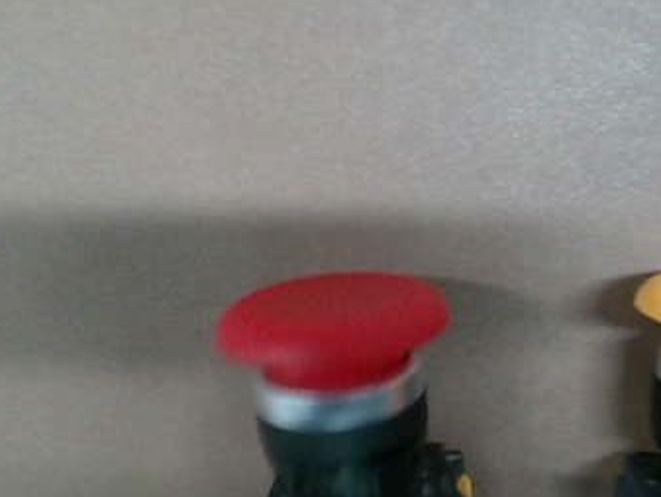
[INFO] the red button length (millimeters): 37
